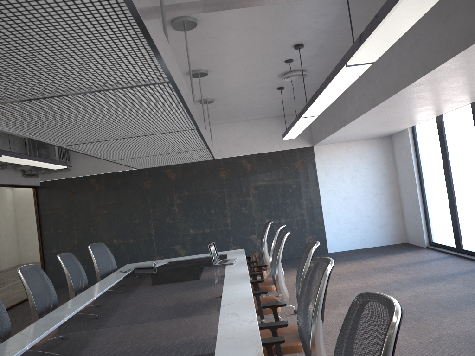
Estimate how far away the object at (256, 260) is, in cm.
619.8
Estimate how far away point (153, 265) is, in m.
6.037
